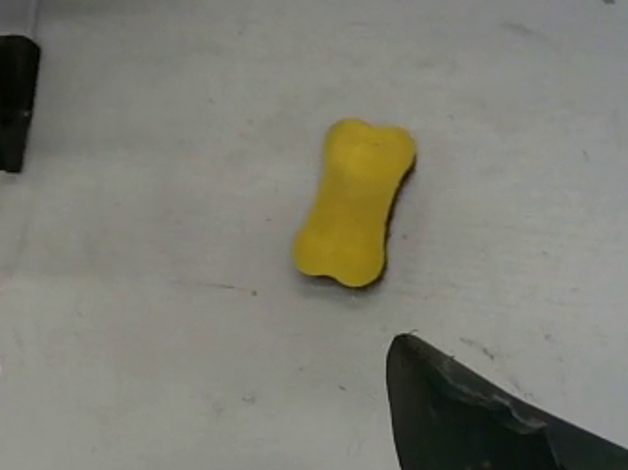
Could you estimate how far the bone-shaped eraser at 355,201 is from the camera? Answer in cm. 32.3 cm
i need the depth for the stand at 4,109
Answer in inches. 14.1 in
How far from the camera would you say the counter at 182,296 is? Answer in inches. 13.7 in
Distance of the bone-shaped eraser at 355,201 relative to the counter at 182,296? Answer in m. 0.095 m
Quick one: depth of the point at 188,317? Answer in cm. 34.5 cm
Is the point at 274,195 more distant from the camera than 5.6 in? yes
